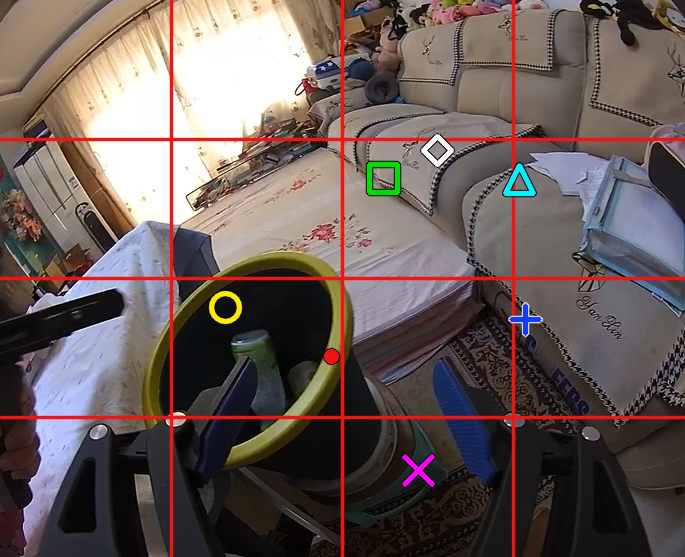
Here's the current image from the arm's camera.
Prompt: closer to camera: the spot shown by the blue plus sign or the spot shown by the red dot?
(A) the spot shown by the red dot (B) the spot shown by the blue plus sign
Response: A

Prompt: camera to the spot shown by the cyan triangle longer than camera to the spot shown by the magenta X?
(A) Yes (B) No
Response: A

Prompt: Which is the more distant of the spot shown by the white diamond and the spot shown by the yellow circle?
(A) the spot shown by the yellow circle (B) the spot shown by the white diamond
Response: B

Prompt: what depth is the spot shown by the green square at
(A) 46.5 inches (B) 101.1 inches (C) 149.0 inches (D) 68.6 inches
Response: A

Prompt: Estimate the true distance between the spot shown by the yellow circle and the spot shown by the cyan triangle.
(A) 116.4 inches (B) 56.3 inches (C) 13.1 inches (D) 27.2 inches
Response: D

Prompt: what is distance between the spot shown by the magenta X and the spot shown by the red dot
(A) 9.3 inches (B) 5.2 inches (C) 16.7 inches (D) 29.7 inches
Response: C

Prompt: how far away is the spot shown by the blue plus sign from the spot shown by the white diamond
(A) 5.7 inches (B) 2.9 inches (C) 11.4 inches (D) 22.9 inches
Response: D

